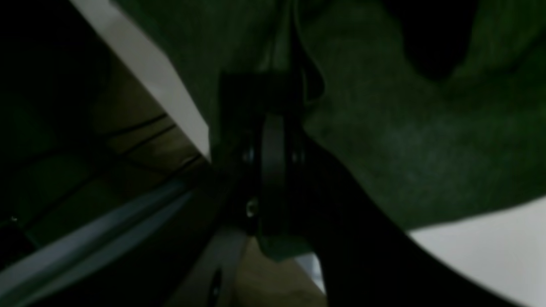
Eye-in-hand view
Measured in 3D, the distance from the spot at (x=397, y=51) to the spot at (x=402, y=93) is 0.8 inches.
Of the spot at (x=384, y=11) and the spot at (x=522, y=253), the more remote from the camera is the spot at (x=522, y=253).
Measured from the camera, the spot at (x=402, y=93) is 5.3 inches away.
